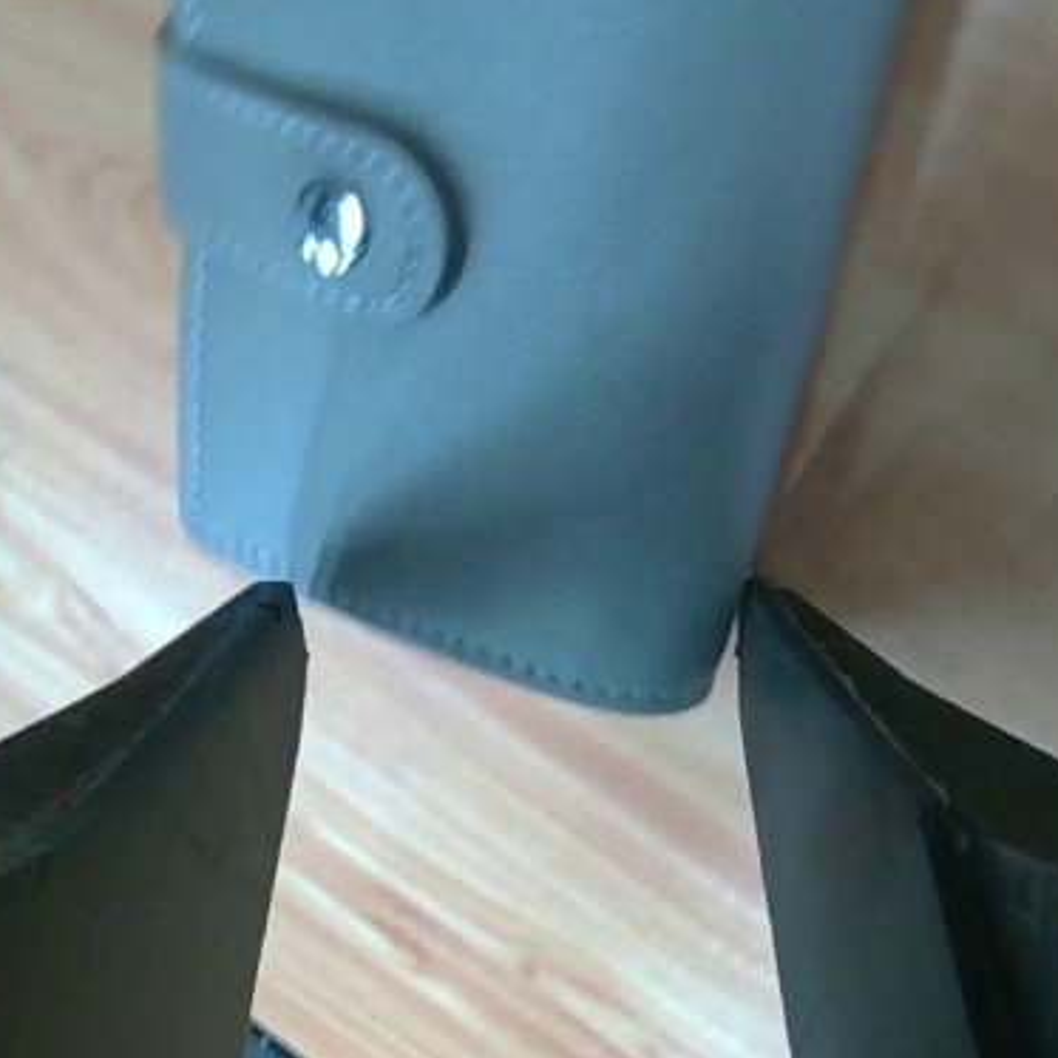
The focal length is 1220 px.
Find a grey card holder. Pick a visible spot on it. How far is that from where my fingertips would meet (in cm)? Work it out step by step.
Where the fingertips would meet: pixel (469, 612), depth ≈ 14.9 cm
Grey card holder: pixel (534, 1), depth ≈ 11.0 cm
Ahead = object depth − fingertip depth = 11.0 − 14.9 = -3.9 cm
Right of the fingertips ≈ 0.7 cm
Down from the fingertips ≈ -6.0 cm
Total distance = √(ahead² + right² + down²) = √((-3.9)² + 0.7² + (-6.0)²) = 7.2 cm
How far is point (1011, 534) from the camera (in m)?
0.132
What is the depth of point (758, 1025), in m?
0.185
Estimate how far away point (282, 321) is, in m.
0.137
